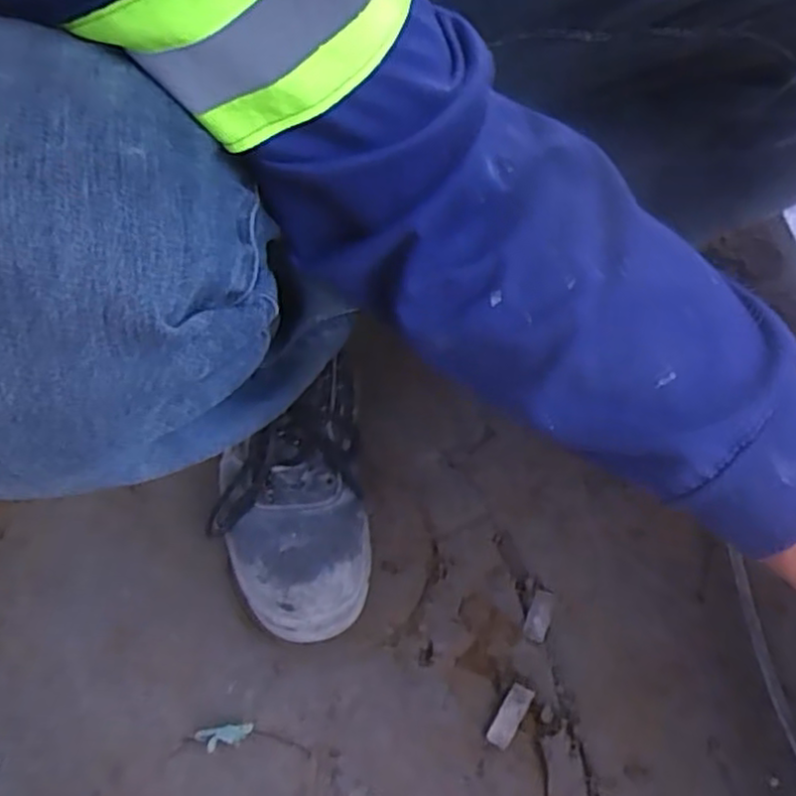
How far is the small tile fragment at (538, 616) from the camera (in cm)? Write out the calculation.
Endpoints: (547, 591), (531, 641)
Actual size ≈ 4.2 cm
Size in the image = sqrt((547 - 531)^2 + (641 - 591)^2) = 52 px
Focal length ≈ 710 px
Depth = focal length * actual size / size in the image = 710 * 4.2 / 52 = 57.3 cm
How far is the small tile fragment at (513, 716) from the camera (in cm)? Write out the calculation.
Endpoints: (524, 686), (493, 745)
Actual size ≈ 4.9 cm
Size in the image = sqrt((524 - 493)^2 + (745 - 686)^2) = 67 px
Depth = focal length * actual size / size in the image = 710 * 4.9 / 67 = 51.9 cm
